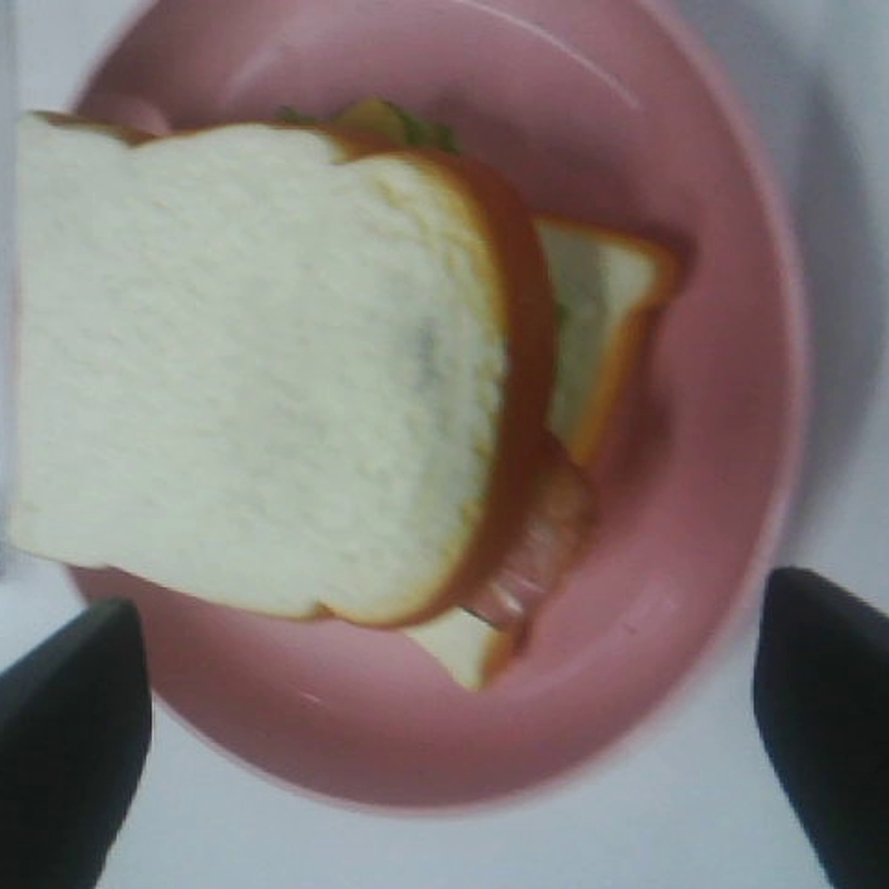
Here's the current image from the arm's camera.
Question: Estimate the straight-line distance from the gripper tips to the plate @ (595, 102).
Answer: about 124 mm

